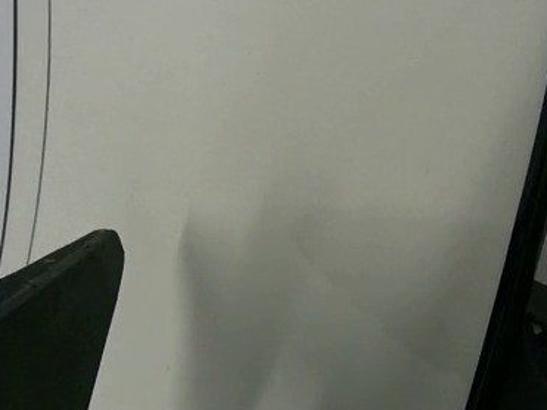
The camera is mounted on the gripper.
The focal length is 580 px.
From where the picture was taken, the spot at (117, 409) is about 10.4 inches away.
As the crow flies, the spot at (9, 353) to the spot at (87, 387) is 1.5 inches.
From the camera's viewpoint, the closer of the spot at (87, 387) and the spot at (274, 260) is the spot at (87, 387).
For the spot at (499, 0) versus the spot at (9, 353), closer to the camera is the spot at (9, 353).
